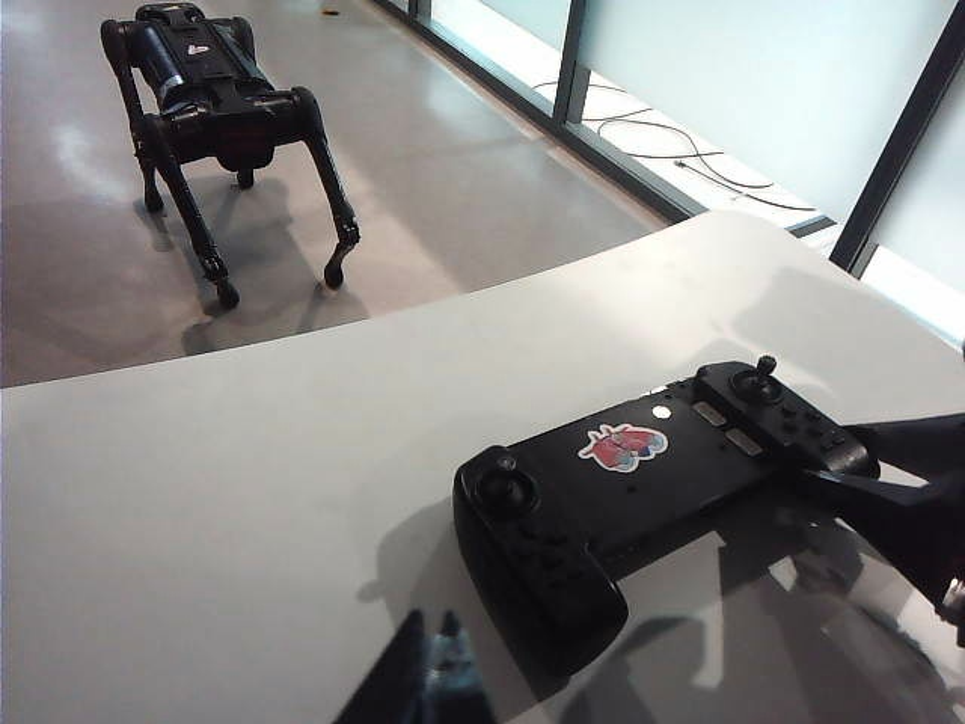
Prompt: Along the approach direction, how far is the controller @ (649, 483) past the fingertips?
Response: 8.7 inches

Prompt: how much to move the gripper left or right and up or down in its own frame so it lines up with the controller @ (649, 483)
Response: 3.5 inches to the right, then 5.9 inches down

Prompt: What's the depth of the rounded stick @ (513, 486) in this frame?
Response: 13.2 inches

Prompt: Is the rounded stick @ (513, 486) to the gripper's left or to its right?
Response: right

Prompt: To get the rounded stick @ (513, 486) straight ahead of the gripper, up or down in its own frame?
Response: down

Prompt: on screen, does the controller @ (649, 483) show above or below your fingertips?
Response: above

